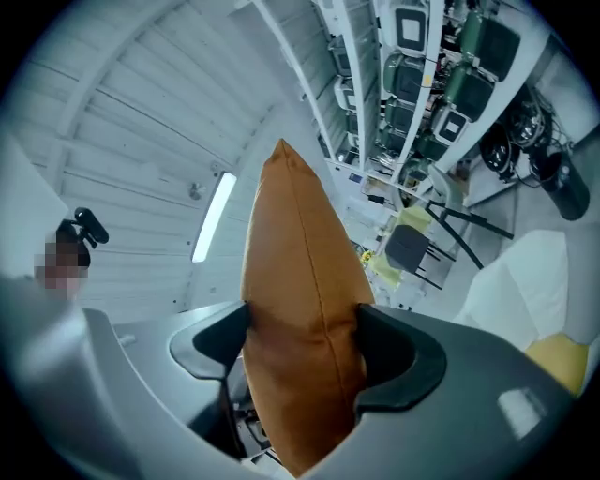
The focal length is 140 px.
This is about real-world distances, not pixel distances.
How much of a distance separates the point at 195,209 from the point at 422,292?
3018mm

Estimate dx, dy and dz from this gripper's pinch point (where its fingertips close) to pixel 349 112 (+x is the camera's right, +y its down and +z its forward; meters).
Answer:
(0.465, -1.219, 0.930)

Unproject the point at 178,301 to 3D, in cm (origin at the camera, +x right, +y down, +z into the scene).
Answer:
(-209.3, 110.4, 187.1)

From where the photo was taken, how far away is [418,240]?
3.709ft

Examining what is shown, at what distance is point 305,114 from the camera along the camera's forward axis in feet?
6.922

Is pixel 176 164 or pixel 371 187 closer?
pixel 176 164

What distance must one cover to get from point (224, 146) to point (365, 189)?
4471mm

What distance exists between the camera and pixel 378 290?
5.561 feet

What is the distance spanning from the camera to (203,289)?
2315 millimetres

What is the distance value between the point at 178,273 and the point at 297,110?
323.3 centimetres

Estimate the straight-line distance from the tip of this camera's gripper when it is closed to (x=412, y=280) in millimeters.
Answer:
2186

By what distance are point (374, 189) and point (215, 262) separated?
5067mm

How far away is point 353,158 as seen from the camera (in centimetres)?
511.5

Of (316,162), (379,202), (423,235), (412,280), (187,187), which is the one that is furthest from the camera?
(379,202)

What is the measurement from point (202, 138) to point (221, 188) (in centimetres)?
65.7

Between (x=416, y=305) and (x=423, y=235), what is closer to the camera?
(x=423, y=235)

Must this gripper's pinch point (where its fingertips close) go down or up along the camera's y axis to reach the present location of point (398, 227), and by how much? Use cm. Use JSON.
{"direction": "up", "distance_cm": 14.6}

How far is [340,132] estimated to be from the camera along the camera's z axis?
1584 mm

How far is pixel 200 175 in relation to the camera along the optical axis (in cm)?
143.0

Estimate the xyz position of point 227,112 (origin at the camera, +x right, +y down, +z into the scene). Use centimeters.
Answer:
(-87.4, -149.1, 126.0)

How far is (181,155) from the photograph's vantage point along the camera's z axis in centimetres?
113.2

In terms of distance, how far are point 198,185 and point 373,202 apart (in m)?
4.719

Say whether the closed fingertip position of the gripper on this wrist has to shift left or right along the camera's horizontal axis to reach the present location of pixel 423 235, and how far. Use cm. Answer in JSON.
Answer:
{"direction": "right", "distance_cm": 119.9}

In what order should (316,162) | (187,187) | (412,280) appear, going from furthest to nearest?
(316,162), (412,280), (187,187)

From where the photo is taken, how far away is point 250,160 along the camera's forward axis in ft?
5.710

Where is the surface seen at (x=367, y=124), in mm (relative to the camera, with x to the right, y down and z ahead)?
(626, -1049, 1034)

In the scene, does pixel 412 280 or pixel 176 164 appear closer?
pixel 176 164
